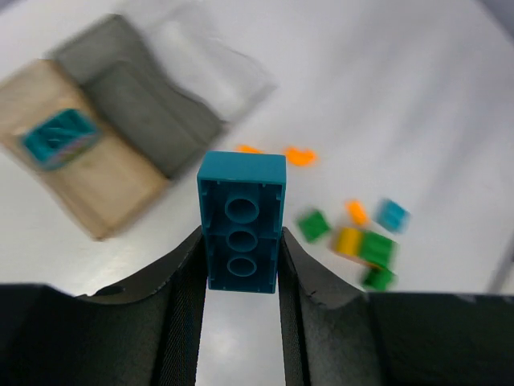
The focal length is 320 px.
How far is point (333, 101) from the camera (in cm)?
43.9
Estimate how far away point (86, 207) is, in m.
0.332
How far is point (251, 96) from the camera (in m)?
0.407
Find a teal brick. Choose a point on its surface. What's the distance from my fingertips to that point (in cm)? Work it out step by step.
Where the fingertips would meet: at (243, 232), depth ≈ 14.9 cm
Teal brick: at (60, 139), depth ≈ 29.9 cm
Ahead = object depth - fingertip depth = 29.9 - 14.9 = 15.0 cm
Right of the fingertips ≈ -18.2 cm
Down from the fingertips ≈ -7.1 cm
Straight-line distance = √(ahead² + right² + down²) = √(15.0² + (-18.2)² + (-7.1)²) = 24.6 cm
